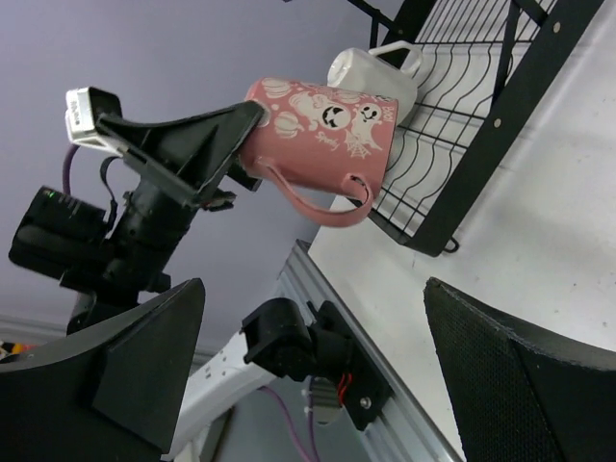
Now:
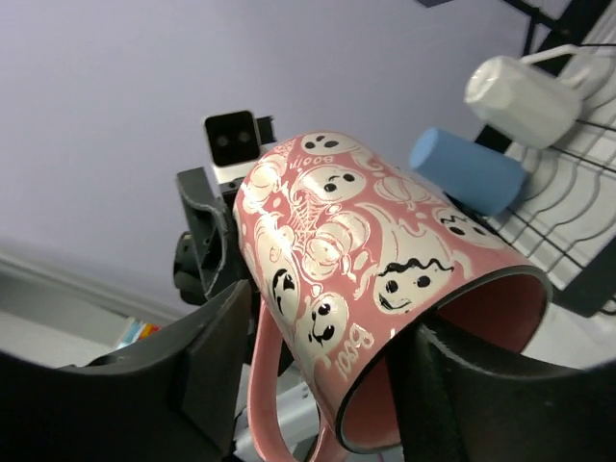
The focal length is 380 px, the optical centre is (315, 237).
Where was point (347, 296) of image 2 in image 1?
moved
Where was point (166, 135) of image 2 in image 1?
[18, 124]
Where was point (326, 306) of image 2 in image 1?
moved
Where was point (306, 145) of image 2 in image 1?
moved
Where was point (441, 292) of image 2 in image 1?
moved
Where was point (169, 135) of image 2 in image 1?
[23, 124]
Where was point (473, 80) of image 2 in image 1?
[332, 69]
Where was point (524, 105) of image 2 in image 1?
[374, 90]
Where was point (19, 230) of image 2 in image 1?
out of view
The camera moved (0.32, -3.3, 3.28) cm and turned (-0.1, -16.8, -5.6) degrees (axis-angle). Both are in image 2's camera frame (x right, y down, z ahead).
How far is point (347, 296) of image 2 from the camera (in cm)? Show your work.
Match in image 1: it moved, so can't triangulate
Depth ≈ 11.4 cm
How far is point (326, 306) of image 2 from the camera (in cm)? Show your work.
Match in image 1: it moved, so can't triangulate
Depth ≈ 11.9 cm
